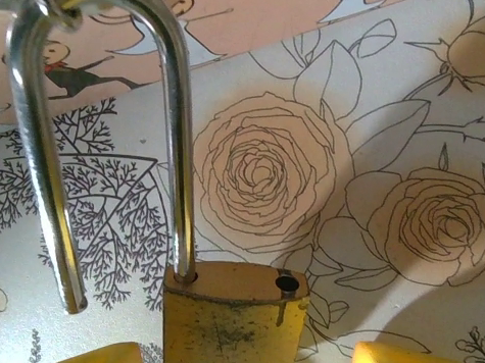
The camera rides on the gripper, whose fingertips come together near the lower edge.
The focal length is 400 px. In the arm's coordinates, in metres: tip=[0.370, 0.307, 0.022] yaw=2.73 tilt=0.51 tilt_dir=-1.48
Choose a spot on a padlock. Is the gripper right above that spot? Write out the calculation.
Padlock: at (233, 314)
Going straight down, the gripper lands at: (249, 361)
Error right in the image ≈ 0.000 m
Error up in the image ≈ 0.014 m
Image right, in the arm's axes = (cos(yaw), sin(yaw)) = (cos(2.73), sin(2.73)) = (-0.916, 0.400)
Image up, in the arm's axes = (-sin(yaw), cos(yaw)) = (-0.400, -0.916)
Move = error right * image right + error up * image up = 0.000 * (-0.916, 0.400) + 0.014 * (-0.400, -0.916) = (-0.006, -0.013) m
Target = tip + move = (0.370, 0.307) + (-0.006, -0.013) = (0.364, 0.294) m
Length of the move = sqrt((-0.006)^2 + (-0.013)^2) = 0.014 m
Lined up (within 0.02 m)? 0.014 < 0.02, so yes
